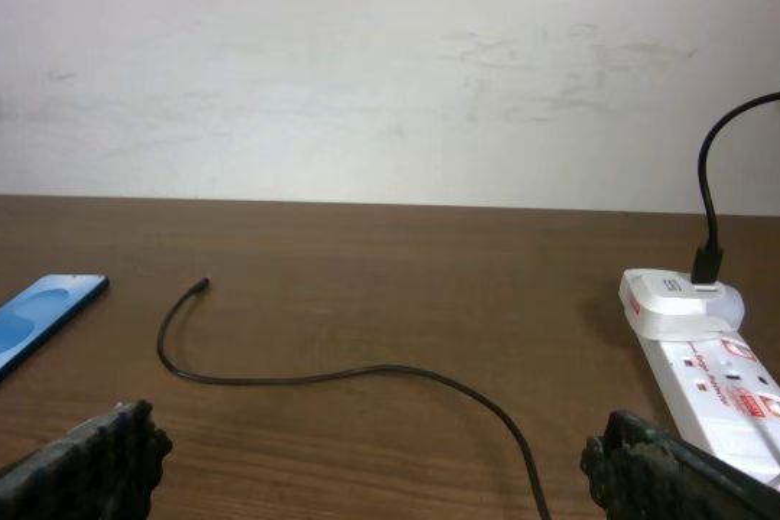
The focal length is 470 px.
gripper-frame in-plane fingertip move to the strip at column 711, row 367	right by 22 centimeters, down by 12 centimeters
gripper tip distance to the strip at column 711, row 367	31 centimeters
